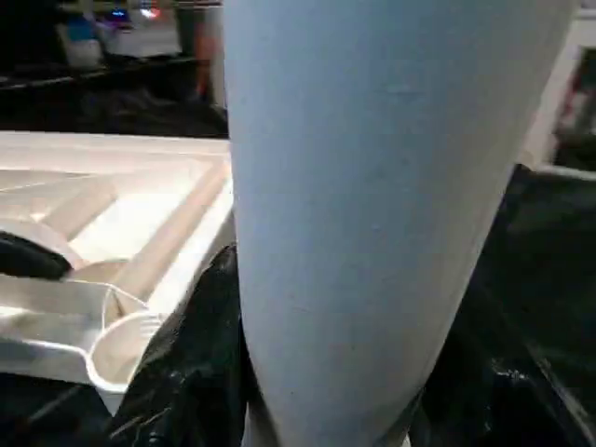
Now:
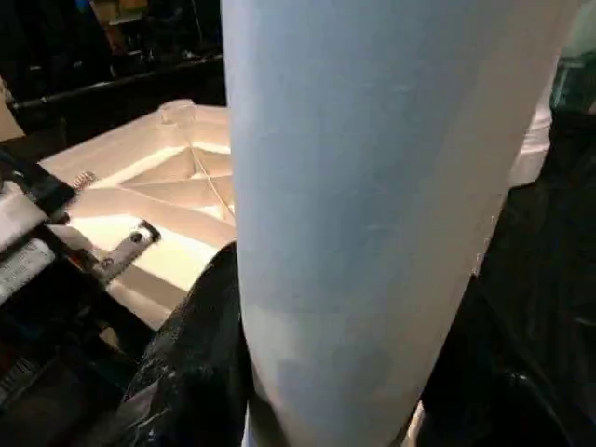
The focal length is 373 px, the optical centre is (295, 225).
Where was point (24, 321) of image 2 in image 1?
out of view
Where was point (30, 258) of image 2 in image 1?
out of view
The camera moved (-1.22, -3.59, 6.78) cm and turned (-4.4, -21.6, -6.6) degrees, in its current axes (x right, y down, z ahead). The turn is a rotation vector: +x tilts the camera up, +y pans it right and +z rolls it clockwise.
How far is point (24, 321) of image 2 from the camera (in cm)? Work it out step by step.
Match in image 1: out of view, so can't triangulate
Depth by eye ≈ 18.7 cm
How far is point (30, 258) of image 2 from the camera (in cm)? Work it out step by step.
Match in image 1: out of view, so can't triangulate
Depth by eye ≈ 17.7 cm
